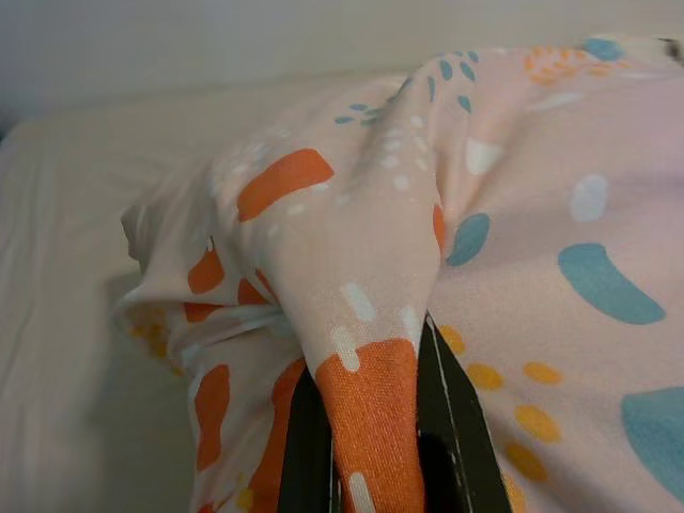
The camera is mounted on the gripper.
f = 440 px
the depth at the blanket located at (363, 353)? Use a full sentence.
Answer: The blanket located at (363, 353) has a depth from the camera of 0.071 metres.
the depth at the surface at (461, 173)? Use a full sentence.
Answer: The surface at (461, 173) has a depth from the camera of 0.132 metres.
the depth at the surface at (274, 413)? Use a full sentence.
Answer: The surface at (274, 413) has a depth from the camera of 0.109 metres.
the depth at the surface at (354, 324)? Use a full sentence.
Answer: The surface at (354, 324) has a depth from the camera of 0.074 metres.
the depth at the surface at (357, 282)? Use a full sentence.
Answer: The surface at (357, 282) has a depth from the camera of 0.079 metres.
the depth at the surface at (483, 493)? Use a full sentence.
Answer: The surface at (483, 493) has a depth from the camera of 0.060 metres.
